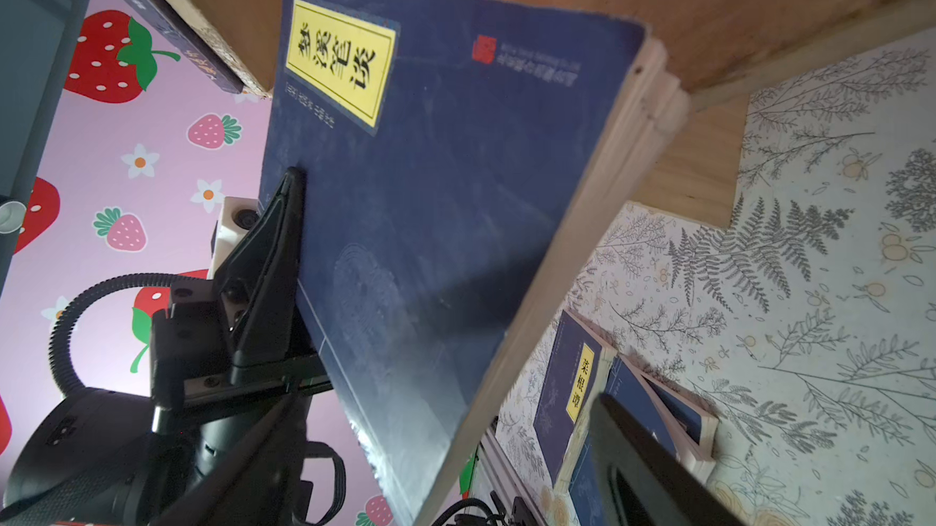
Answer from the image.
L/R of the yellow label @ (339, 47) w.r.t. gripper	left
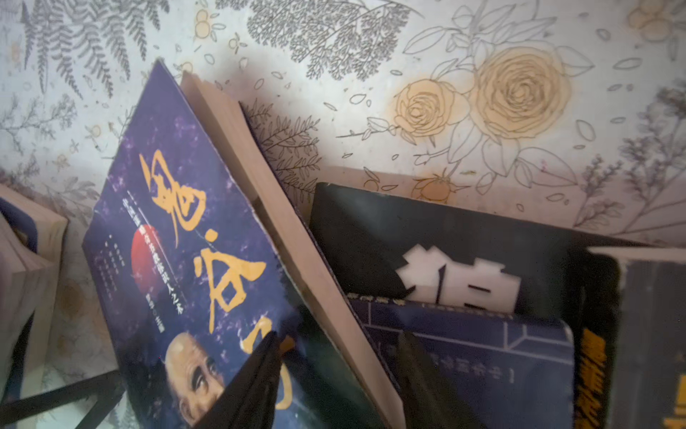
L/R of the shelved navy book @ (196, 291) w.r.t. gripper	left
